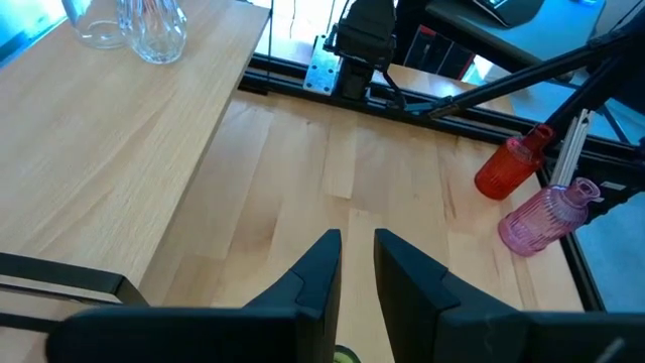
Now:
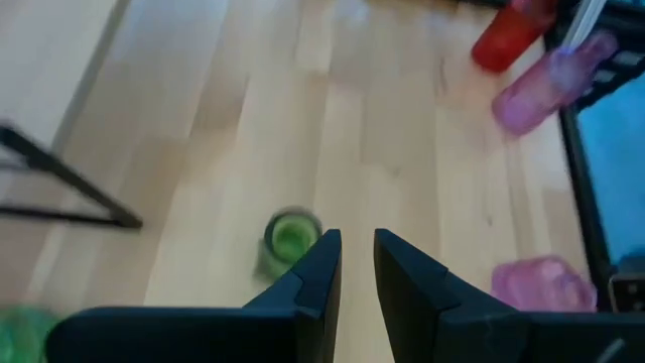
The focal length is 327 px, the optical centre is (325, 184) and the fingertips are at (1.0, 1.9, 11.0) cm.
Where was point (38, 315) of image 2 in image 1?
out of view
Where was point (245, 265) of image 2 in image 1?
out of view
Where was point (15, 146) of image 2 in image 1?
[120, 296]
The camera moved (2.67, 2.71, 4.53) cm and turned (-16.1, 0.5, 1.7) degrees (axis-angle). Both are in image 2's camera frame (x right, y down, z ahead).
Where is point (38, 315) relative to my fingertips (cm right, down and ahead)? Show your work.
Match in image 1: out of view, so can't triangulate
Estimated depth ≈ 23.7 cm
Right of the camera ≈ -21.0 cm
Down from the camera ≈ 9.5 cm
Offset = (right, down, depth) - fingertips = (-21.0, 9.5, 23.7) - (1.0, 1.9, 11.0) = (-22.0, 7.6, 12.7) cm
If I closed now, would that point be between the fingertips? no
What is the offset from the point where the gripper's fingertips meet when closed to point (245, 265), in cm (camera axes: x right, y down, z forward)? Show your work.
Match in image 1: out of view, so can't triangulate
Estimated depth ≈ 30.9 cm
Right of the camera = (x - centre x) * depth / focal length = (245 - 325) * 30.9 / 327 = -7.6 cm
Down from the camera = (y - centre y) * depth / focal length = (265 - 184) * 30.9 / 327 = 7.7 cm
Offset = (right, down, depth) - fingertips = (-7.6, 7.7, 30.9) - (1.0, 1.9, 11.0) = (-8.6, 5.8, 19.9) cm
If I closed now, would that point be between the fingertips? no
